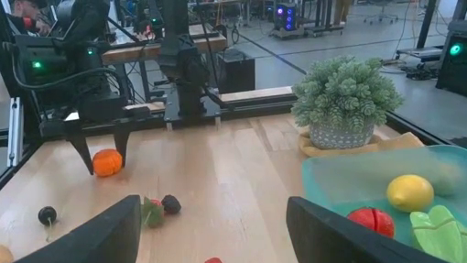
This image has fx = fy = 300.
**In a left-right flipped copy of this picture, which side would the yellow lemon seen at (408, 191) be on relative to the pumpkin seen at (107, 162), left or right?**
left

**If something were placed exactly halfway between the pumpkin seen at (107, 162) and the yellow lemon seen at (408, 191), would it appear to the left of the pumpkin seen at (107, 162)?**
no

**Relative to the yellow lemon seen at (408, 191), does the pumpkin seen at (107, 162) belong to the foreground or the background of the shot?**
the background

